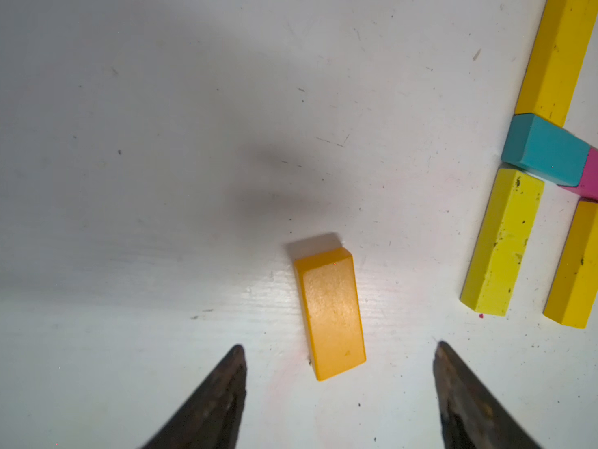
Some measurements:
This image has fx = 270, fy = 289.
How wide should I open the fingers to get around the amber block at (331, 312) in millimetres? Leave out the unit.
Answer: 29
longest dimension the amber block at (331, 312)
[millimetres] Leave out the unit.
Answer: 62
